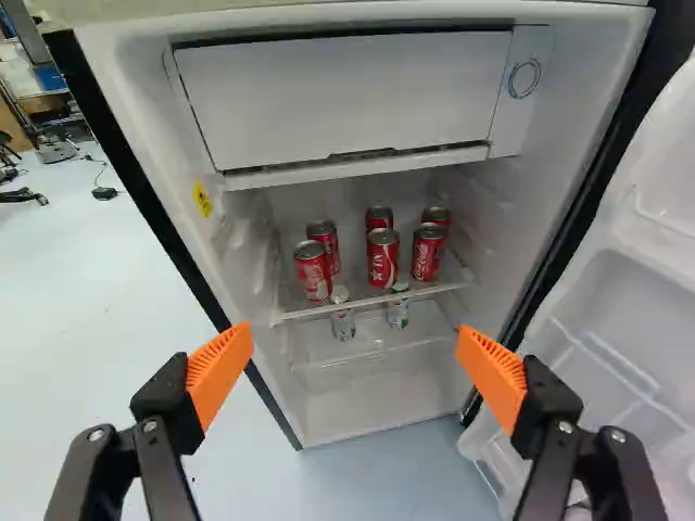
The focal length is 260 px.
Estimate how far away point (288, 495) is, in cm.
55.8
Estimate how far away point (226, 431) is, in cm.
66.5
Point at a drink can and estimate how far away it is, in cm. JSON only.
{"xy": [428, 238], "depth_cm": 44.7}
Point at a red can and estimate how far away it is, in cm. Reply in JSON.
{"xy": [382, 239], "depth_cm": 44.9}
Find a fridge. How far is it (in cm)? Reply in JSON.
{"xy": [250, 124], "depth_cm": 26.3}
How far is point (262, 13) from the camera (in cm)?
16.2
